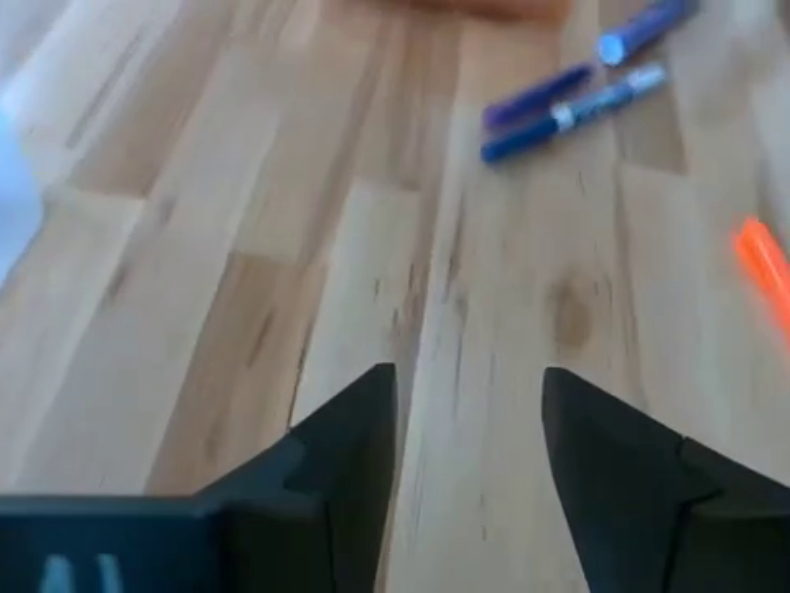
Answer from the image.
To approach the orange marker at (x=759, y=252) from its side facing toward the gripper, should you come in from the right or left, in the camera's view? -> left
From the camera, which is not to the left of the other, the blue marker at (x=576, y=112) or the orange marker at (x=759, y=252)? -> the orange marker
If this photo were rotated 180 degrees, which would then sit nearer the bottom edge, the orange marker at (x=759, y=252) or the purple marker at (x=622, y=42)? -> the purple marker
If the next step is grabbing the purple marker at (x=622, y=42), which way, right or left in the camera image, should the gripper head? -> right
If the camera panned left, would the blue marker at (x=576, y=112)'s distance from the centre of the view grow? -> yes
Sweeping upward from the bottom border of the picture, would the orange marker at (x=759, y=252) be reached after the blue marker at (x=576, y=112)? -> no
